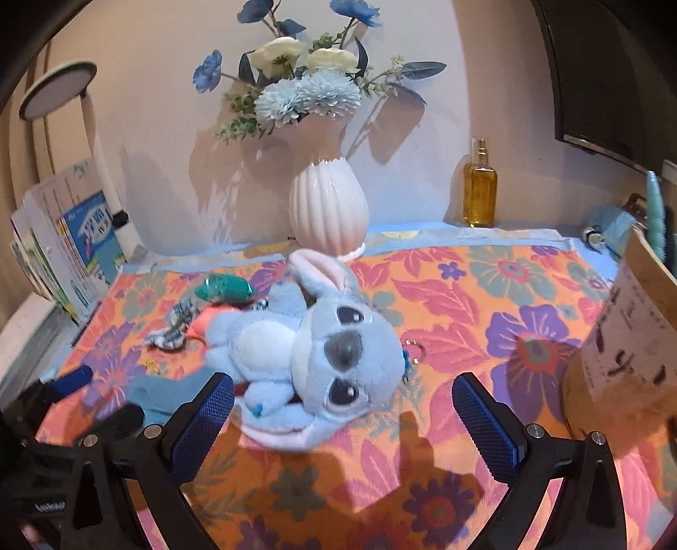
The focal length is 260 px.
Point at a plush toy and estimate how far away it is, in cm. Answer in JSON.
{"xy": [332, 354], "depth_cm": 13.2}
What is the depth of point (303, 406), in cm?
14.3
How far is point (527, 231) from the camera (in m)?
0.299
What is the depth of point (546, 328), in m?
0.172
